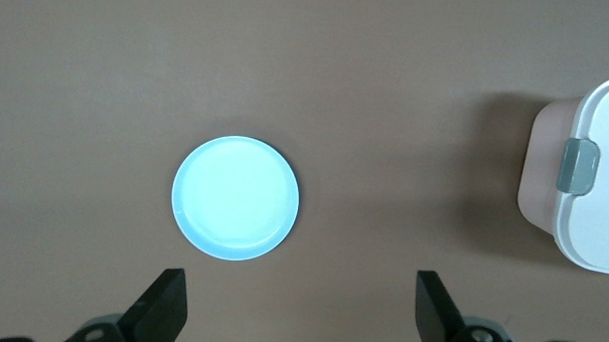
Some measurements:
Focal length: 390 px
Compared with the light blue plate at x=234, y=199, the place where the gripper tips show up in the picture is lower.
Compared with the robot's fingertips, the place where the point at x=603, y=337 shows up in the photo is lower.
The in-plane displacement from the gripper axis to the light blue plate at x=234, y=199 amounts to 0.128 meters left and 0.057 meters down.
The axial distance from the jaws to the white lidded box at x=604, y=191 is 0.288 meters.
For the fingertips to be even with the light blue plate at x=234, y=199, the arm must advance 0.420 meters.
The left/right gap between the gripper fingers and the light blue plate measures 0.128 meters left.
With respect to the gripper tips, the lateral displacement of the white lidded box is 0.336 meters right.
